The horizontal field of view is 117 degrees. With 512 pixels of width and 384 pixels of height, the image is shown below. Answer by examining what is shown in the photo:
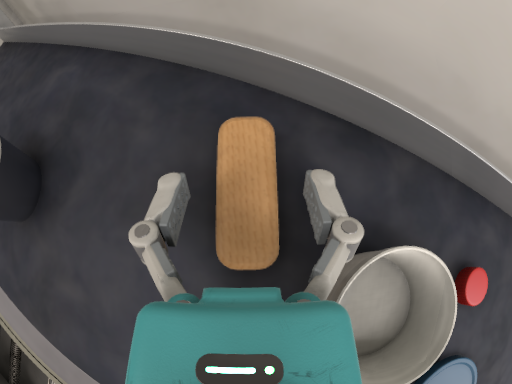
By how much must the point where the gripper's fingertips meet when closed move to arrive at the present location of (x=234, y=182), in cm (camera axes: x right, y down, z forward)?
(-0.8, -0.4, 2.5)

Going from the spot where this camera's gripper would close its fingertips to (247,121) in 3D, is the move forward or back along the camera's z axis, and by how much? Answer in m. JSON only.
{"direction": "forward", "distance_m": 0.034}

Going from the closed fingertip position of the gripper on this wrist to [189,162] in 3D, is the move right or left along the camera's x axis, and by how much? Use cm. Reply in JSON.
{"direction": "left", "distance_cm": 4.5}

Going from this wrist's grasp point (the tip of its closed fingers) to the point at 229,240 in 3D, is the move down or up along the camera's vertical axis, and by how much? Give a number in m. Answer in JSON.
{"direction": "down", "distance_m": 0.029}

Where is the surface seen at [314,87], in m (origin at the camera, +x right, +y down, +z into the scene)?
(0.044, -0.078, 0.172)

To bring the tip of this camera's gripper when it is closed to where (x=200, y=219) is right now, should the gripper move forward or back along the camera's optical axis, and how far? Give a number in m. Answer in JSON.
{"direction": "forward", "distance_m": 0.054}

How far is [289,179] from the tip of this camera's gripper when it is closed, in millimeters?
67

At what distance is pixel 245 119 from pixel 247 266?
0.294 feet

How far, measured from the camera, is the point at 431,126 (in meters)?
0.14

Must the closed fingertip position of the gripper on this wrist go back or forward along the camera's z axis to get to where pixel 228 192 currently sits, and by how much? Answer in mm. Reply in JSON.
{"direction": "forward", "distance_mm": 23}

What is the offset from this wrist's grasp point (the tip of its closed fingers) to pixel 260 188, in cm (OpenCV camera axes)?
(0.7, 0.0, 2.4)

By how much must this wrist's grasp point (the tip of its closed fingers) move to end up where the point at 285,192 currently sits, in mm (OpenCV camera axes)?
(26, 2, 58)

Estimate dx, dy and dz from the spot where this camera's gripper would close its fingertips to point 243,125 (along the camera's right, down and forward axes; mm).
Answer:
(-3, -40, 33)

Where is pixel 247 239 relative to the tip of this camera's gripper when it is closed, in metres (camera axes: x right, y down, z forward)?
(0.000, 0.028, 0.017)

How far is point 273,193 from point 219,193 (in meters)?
0.03

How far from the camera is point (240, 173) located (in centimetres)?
14.6

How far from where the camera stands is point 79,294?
159 millimetres

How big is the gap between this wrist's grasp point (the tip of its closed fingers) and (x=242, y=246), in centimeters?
3.6

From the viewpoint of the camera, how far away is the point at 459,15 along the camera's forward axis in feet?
0.39
